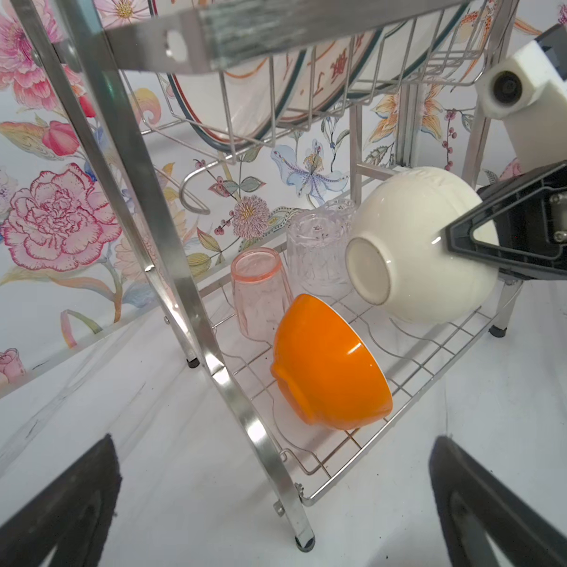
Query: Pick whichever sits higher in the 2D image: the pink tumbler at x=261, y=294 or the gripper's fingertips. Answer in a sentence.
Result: In the 2D image, the pink tumbler at x=261, y=294 appears higher than the gripper's fingertips.
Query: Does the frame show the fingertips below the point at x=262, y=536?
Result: No.
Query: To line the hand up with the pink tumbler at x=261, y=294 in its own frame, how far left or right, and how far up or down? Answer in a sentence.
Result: To line the gripper up with the pink tumbler at x=261, y=294 in its own frame, it should move 1.1 cm left and 7.8 cm down.
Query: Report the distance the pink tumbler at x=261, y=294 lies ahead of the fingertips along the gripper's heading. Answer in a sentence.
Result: The approach depth from the fingertips to the pink tumbler at x=261, y=294 is about 22.7 cm.
